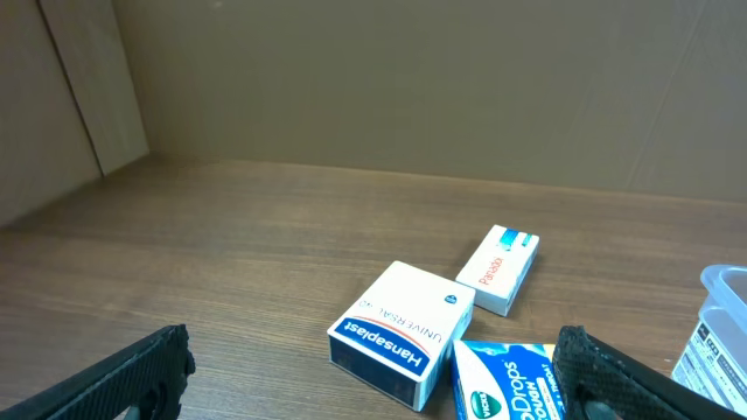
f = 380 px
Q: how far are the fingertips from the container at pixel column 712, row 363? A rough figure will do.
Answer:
25 cm.
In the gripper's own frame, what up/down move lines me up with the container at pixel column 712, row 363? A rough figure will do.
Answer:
11 cm down.
